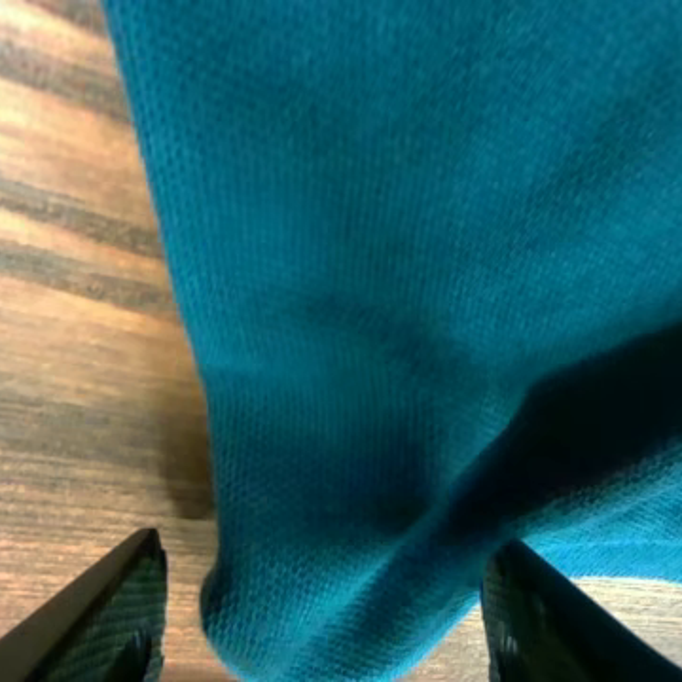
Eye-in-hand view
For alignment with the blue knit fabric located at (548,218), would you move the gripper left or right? right
